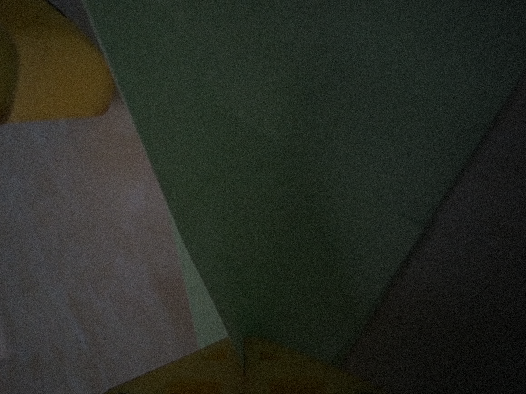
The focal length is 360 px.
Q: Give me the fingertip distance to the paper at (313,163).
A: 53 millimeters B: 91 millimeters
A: A: 53 millimeters
